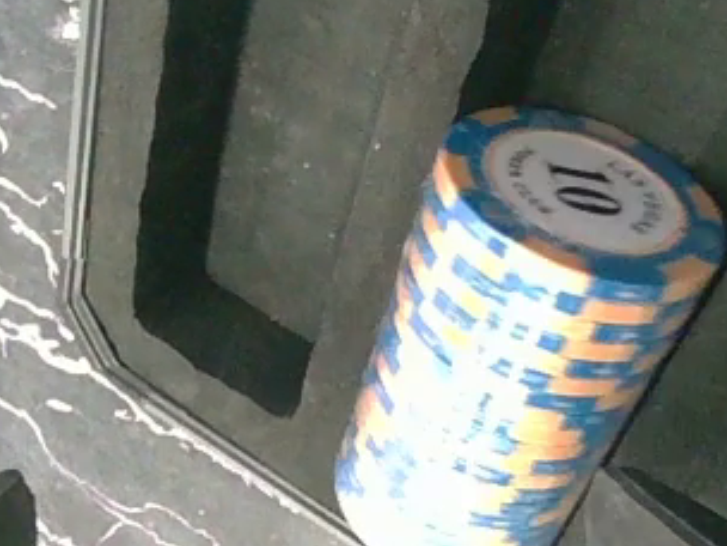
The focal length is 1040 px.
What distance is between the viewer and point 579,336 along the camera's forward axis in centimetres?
12.8

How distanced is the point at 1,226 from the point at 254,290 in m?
0.12

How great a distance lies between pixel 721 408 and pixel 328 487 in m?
0.08

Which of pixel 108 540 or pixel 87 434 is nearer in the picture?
pixel 87 434

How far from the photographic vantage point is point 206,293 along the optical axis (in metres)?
0.21

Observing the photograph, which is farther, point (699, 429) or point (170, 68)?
point (170, 68)

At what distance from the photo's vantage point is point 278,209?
19.9 centimetres

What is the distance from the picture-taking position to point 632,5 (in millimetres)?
145

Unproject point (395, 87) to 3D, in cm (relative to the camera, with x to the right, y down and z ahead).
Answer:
(0.4, -2.5, 14.7)

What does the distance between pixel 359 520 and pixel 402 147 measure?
0.06m

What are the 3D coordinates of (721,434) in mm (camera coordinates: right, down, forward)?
(50, 23, 145)

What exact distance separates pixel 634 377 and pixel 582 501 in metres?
0.03

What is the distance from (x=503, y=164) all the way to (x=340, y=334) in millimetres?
50

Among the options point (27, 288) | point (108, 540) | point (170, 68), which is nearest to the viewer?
point (170, 68)

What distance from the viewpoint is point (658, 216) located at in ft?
0.44

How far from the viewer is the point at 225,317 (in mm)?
209

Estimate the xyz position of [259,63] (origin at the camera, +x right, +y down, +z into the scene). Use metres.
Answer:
(-0.019, -0.037, 0.187)

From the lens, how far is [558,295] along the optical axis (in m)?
0.12

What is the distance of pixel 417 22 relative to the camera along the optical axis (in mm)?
141

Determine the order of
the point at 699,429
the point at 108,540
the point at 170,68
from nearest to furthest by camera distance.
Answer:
the point at 699,429 → the point at 170,68 → the point at 108,540

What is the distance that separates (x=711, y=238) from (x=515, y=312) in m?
0.03

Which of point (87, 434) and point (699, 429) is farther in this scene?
point (87, 434)

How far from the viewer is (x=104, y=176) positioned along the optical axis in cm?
18.8
